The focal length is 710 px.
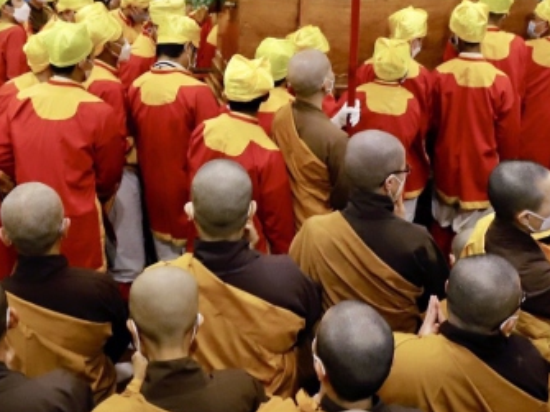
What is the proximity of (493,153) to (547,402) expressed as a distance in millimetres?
2562

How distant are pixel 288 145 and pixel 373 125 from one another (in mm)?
711

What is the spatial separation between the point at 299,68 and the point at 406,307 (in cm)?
139

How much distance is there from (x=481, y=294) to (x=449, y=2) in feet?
12.0

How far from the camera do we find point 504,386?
7.17ft

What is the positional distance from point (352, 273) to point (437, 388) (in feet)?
2.25

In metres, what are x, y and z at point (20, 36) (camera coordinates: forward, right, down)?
(5.49, -2.03, -1.35)

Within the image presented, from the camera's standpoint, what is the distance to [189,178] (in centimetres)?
412

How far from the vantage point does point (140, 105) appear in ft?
13.5

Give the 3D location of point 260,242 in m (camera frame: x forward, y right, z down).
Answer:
(3.74, -0.08, 0.18)

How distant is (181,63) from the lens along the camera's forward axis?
173 inches

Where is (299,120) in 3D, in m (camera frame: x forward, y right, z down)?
(3.72, 0.13, -0.46)

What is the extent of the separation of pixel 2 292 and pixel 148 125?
7.34ft

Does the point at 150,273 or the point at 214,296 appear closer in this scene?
the point at 150,273

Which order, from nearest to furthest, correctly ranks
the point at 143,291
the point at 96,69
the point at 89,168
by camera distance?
1. the point at 143,291
2. the point at 89,168
3. the point at 96,69

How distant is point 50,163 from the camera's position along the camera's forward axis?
3.64 m

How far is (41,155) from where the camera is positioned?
3.65m

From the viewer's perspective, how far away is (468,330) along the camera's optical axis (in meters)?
2.18

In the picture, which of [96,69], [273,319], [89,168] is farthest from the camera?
[96,69]

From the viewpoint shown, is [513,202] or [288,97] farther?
[288,97]

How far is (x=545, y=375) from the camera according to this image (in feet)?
7.49

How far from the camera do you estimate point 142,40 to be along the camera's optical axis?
5561mm

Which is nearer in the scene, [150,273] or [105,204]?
[150,273]
